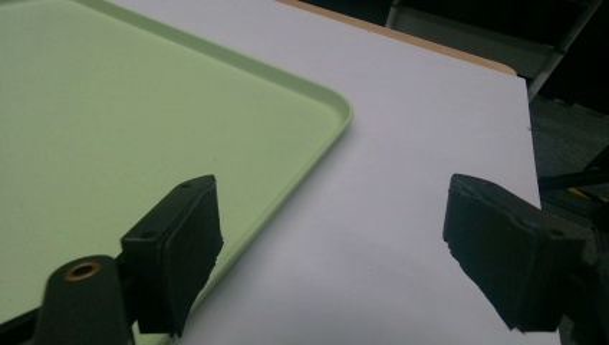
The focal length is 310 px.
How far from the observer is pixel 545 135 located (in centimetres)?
154.9

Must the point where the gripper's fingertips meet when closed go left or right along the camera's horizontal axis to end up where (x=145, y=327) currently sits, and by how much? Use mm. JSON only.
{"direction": "left", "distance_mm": 43}

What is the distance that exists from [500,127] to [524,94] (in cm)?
9.3

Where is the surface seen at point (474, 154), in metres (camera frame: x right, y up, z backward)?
(0.136, 0.014, -0.247)

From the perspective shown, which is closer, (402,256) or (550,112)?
(402,256)

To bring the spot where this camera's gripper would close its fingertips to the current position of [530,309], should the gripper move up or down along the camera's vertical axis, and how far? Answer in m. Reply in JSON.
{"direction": "down", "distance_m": 0.023}

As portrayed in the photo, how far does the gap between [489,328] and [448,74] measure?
28.5 cm

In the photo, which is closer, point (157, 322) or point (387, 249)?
point (157, 322)

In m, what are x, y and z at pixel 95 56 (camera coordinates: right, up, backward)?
(-0.182, 0.101, -0.270)

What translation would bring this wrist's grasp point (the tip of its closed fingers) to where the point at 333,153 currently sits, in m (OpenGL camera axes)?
(0.013, 0.020, -0.112)

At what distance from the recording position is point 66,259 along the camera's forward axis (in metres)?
0.14

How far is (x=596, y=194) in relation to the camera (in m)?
1.24

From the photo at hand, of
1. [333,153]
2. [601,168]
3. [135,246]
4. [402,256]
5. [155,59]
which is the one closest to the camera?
[135,246]

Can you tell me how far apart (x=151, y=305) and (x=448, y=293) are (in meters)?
0.14

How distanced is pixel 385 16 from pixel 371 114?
160.2cm

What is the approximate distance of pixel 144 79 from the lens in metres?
0.26

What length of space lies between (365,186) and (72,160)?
0.588ft

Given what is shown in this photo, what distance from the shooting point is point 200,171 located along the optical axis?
192 mm

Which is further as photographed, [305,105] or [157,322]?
[305,105]

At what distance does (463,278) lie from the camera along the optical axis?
0.17 metres

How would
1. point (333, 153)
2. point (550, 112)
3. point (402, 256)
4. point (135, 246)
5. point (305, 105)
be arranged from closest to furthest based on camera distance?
point (135, 246), point (402, 256), point (333, 153), point (305, 105), point (550, 112)

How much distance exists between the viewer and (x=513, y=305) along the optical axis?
0.07 metres

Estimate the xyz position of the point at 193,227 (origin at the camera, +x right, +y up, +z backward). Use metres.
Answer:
(-0.027, -0.013, -0.076)

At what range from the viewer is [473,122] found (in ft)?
0.92

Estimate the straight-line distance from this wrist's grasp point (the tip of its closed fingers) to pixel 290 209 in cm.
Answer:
7.4

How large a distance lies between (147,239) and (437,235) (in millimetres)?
166

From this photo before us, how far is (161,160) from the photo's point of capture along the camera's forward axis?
194 mm
